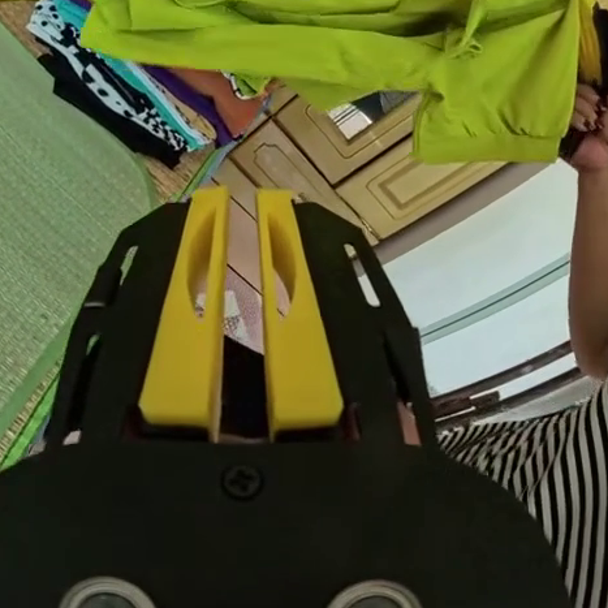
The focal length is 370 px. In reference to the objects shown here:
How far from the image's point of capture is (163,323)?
0.077 m

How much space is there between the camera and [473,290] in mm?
1687

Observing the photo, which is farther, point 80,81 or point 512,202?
point 512,202

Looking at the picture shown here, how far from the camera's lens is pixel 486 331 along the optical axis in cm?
186.7

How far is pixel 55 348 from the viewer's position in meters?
0.283

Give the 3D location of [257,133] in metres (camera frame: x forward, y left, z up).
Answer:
(1.259, 0.166, 0.632)

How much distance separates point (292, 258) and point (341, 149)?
133.1 cm

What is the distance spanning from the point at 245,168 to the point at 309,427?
4.737 ft

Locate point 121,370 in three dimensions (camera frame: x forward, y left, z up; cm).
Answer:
(6.9, 3.6, -1.5)

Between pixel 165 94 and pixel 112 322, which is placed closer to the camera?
pixel 112 322

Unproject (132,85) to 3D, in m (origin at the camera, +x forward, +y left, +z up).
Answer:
(0.401, 0.233, 0.293)

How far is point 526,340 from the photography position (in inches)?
75.31

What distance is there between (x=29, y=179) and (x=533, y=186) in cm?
154.9

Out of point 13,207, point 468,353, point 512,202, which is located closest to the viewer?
point 13,207

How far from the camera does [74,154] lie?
1.162ft

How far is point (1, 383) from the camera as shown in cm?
23.6

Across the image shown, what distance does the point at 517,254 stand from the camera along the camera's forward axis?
1510mm

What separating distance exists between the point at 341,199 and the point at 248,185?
393 millimetres

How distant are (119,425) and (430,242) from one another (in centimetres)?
155.8

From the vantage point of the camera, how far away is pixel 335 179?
4.580ft

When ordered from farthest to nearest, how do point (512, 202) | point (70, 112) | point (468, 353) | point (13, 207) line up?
point (468, 353)
point (512, 202)
point (70, 112)
point (13, 207)

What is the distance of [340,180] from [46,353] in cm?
129.8

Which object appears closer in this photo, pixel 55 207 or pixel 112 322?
pixel 112 322
